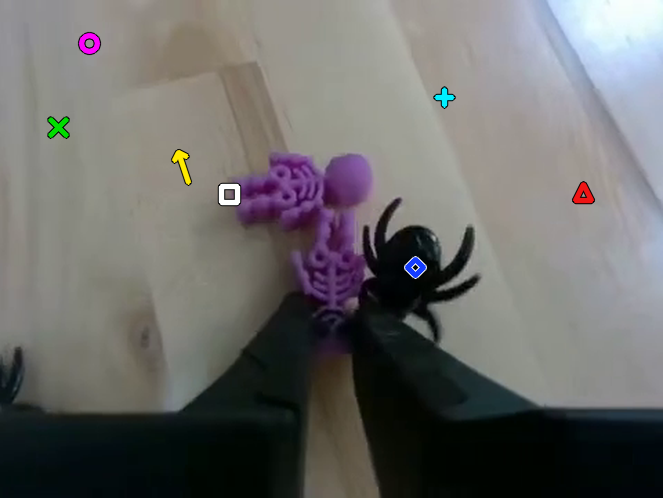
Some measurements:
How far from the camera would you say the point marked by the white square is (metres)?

0.111 m

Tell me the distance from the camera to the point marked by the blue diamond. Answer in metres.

0.103 m

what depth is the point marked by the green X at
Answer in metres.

0.109 m

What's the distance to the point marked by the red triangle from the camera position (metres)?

0.126 m

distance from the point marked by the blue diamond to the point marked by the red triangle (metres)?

0.058 m

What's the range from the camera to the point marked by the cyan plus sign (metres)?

0.126 m

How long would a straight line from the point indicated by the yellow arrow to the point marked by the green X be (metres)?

0.031 m

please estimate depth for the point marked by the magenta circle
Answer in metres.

0.115 m

